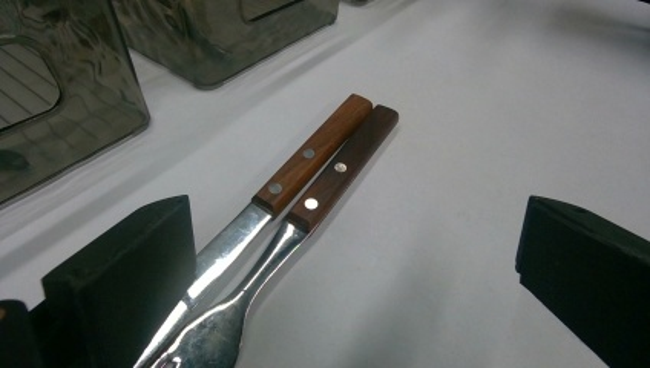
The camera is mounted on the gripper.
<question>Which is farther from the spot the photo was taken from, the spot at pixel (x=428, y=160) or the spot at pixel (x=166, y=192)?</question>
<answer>the spot at pixel (x=428, y=160)</answer>
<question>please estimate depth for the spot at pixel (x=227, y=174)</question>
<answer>16.3 centimetres</answer>
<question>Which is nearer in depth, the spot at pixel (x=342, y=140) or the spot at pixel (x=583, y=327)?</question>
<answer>the spot at pixel (x=583, y=327)</answer>
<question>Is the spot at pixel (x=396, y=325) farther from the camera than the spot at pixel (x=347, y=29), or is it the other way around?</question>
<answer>the spot at pixel (x=347, y=29)</answer>
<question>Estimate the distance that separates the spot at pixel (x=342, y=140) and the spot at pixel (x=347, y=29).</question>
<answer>15.0 centimetres</answer>
